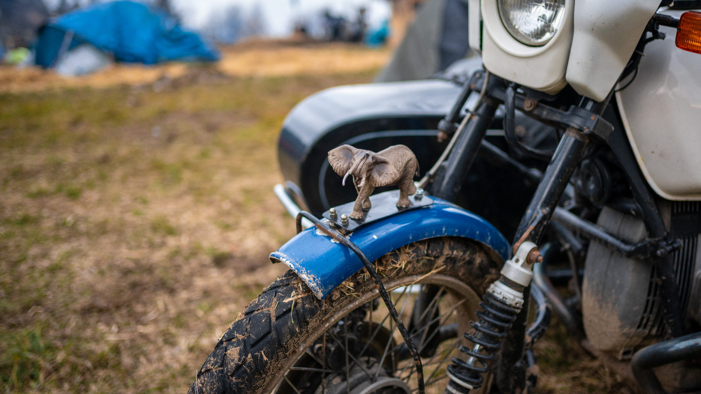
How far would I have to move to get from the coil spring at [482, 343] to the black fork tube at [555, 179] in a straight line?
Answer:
27.7 centimeters.
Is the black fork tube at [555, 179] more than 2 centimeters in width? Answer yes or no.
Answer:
Yes.
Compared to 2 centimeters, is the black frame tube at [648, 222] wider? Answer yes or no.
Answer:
Yes.
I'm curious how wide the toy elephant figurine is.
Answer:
12.7 centimeters.
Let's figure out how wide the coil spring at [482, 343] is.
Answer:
5.1 centimeters.
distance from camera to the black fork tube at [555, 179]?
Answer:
84.7 centimeters.
